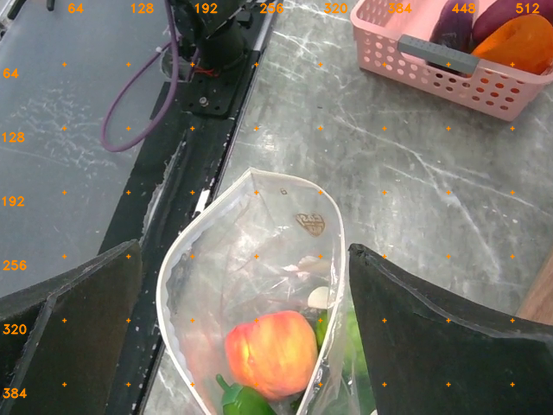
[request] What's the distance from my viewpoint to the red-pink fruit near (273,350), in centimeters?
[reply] roughly 30 centimeters
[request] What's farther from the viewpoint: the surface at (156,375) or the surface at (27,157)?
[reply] the surface at (27,157)
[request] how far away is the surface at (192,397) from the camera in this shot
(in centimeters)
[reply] roughly 38 centimeters
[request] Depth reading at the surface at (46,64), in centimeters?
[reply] roughly 60 centimeters
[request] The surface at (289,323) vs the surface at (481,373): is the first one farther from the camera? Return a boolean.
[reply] true
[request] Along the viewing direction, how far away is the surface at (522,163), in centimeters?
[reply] roughly 41 centimeters
